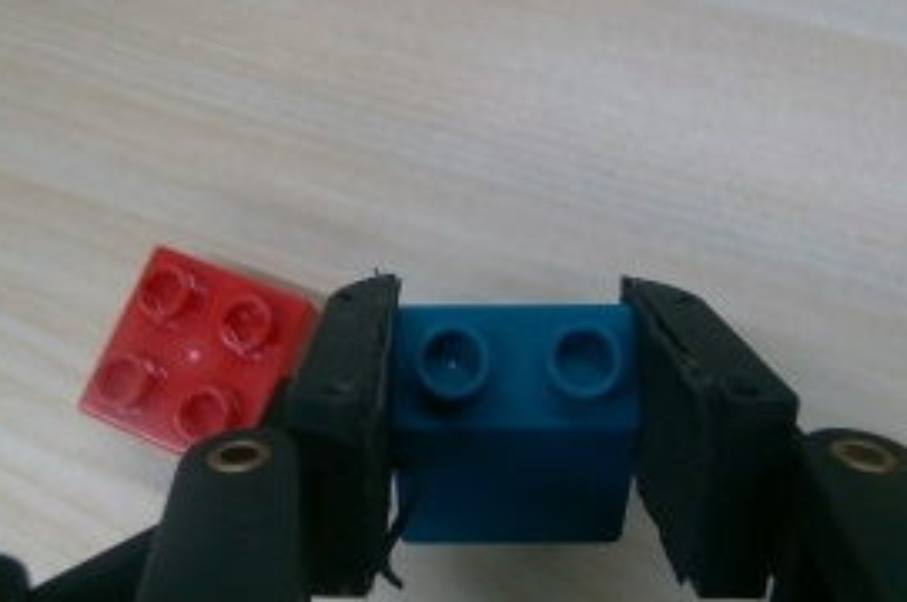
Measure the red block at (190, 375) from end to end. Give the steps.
Physical span ≈ 3.1 cm
Endpoints: (161, 442), (236, 274)
Span in the image = √((236 - 161)² + (442 - 274)²) = 184 px
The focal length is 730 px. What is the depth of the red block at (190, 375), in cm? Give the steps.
Depth = focal length · physical span / span in the image = 730 · 3.1 / 184 = 12.3 cm
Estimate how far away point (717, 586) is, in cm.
7.7
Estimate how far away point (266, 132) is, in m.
0.16
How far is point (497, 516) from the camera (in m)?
0.10
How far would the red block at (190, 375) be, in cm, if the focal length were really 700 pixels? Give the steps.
Depth = focal length · physical span / span in the image = 700 · 3.1 / 184 = 11.8 cm
